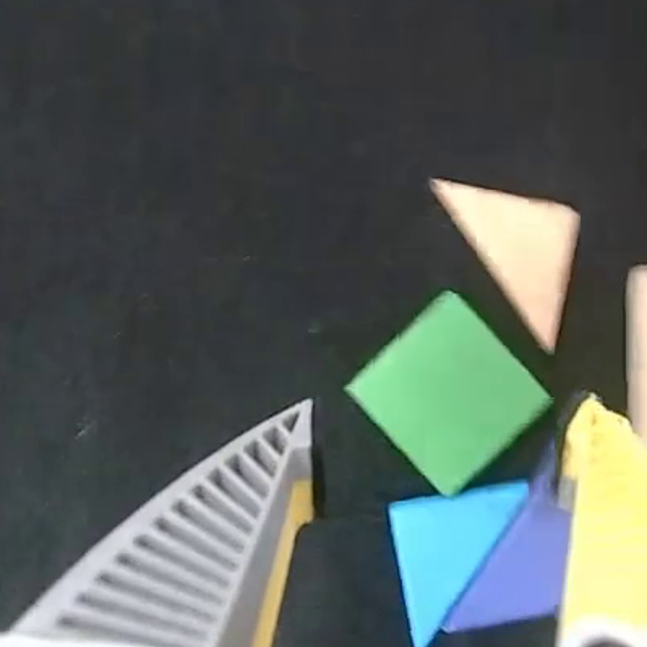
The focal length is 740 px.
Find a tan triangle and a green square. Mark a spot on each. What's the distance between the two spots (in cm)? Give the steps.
Tan triangle: at (519, 247), depth ~ 17.9 cm
Green square: at (449, 393), depth ~ 17.6 cm
Gap in the image plane ~ 3.9 cm
Depth gap = 17.9 - 17.6 = 0.3 cm
Distance = sqrt(gap in the image plane**2 + depth gap**2) = sqrt(3.9**2 + 0.3**2) = 3.9 cm
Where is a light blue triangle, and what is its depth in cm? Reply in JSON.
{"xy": [441, 553], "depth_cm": 17.7}
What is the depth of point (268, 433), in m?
0.118
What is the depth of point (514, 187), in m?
0.182
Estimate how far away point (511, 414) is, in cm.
17.6
